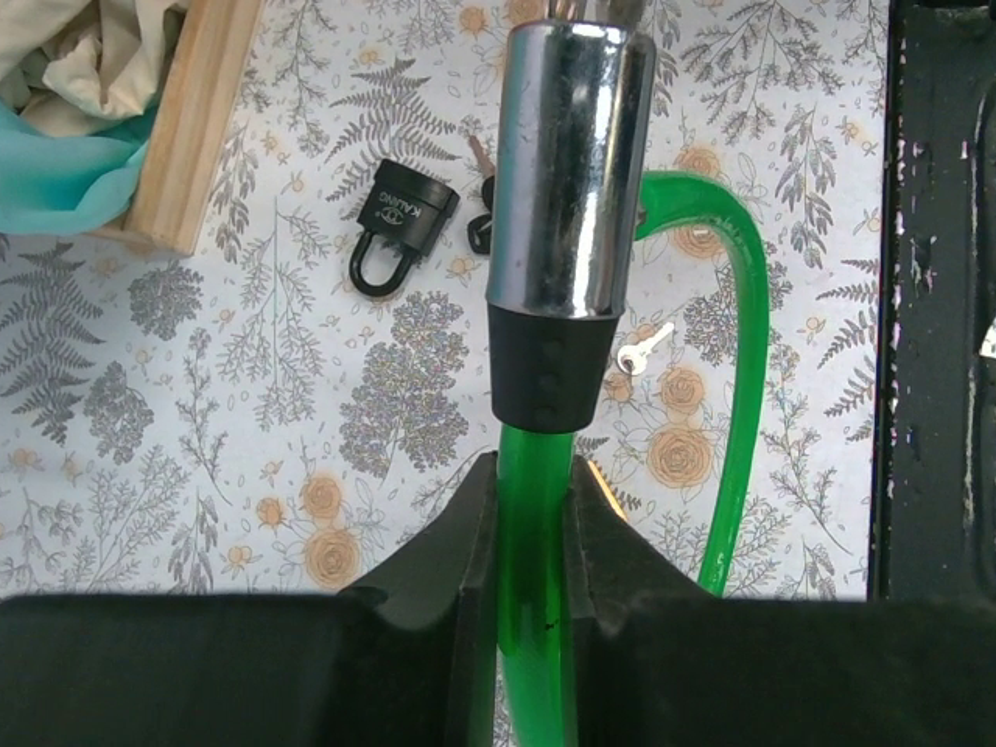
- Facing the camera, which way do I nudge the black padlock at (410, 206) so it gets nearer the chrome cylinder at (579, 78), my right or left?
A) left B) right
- A
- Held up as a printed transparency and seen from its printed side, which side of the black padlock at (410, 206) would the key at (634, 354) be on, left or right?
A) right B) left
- A
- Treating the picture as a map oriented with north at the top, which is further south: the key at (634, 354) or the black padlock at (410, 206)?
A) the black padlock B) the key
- B
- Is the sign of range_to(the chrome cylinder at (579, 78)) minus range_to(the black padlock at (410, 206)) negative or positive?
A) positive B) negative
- B
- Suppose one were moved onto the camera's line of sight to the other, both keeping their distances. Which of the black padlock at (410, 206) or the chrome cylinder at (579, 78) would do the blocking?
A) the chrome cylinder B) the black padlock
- A
